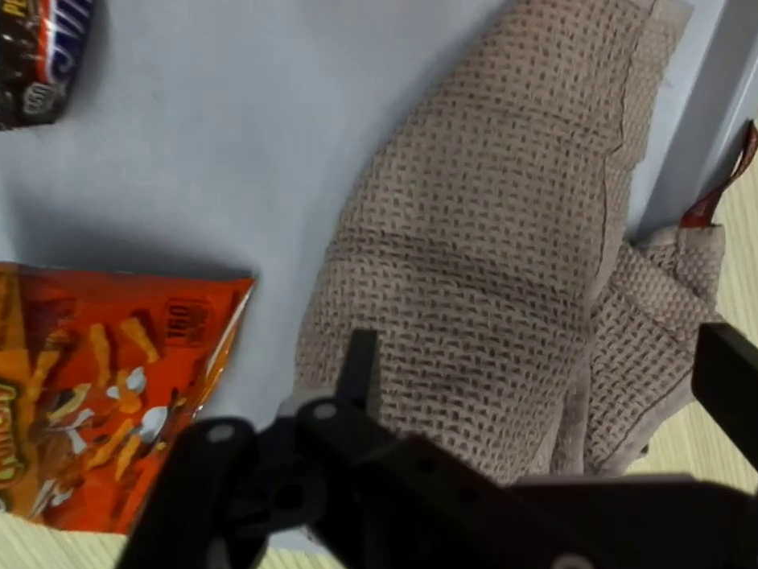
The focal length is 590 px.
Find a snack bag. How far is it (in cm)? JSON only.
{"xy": [72, 356], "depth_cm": 18.1}
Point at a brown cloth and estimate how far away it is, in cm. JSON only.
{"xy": [470, 268], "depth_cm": 19.9}
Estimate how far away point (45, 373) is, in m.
0.176
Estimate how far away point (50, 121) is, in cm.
20.0
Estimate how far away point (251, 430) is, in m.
0.107
